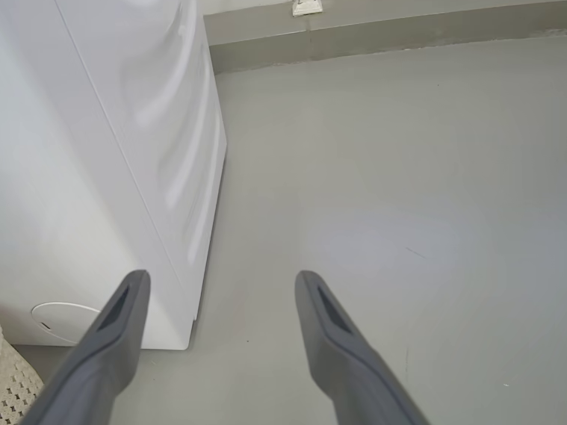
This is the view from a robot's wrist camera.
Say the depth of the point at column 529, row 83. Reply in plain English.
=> The point at column 529, row 83 has a depth from the camera of 0.765 m.
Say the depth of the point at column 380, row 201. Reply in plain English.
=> The point at column 380, row 201 has a depth from the camera of 0.576 m.
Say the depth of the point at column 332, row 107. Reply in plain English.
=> The point at column 332, row 107 has a depth from the camera of 0.775 m.
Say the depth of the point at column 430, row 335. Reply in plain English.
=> The point at column 430, row 335 has a depth from the camera of 0.425 m.
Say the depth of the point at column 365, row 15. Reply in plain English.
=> The point at column 365, row 15 has a depth from the camera of 0.910 m.
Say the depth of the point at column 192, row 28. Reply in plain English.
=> The point at column 192, row 28 has a depth from the camera of 0.468 m.
